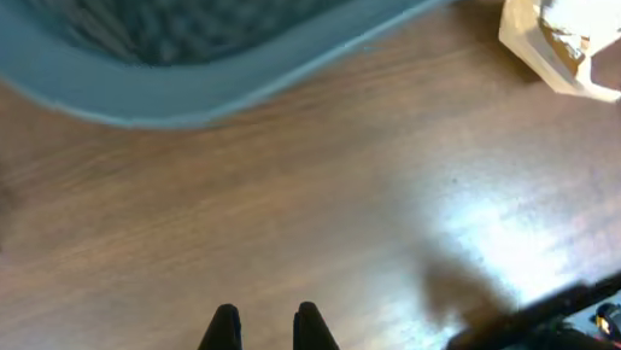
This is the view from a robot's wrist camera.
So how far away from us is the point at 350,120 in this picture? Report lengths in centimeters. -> 42.3 centimeters from the camera.
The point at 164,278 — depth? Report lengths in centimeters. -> Roughly 37.7 centimeters from the viewpoint.
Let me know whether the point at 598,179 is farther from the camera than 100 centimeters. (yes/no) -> No
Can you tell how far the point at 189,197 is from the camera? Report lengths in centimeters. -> Maybe 38.3 centimeters.
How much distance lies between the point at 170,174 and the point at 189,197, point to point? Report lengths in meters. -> approx 0.029 meters
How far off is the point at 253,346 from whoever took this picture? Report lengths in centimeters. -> The point at 253,346 sits about 39.8 centimeters away.
